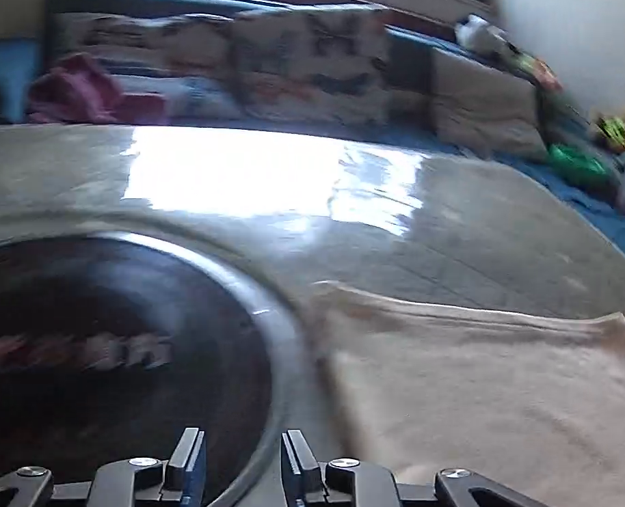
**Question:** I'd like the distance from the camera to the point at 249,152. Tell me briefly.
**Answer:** About 511 mm from the camera.

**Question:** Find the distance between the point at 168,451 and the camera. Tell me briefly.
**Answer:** 207 mm from the camera.

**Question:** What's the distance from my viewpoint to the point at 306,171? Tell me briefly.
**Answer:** 501 mm from the camera.

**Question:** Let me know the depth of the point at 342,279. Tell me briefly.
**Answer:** Approximately 354 mm.

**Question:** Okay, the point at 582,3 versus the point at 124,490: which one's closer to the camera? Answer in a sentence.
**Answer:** The point at 124,490 is the nearer one.

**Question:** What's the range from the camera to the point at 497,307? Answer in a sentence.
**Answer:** That's 371 mm.

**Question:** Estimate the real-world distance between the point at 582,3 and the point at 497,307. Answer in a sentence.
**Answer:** My estimate is 2785 mm.

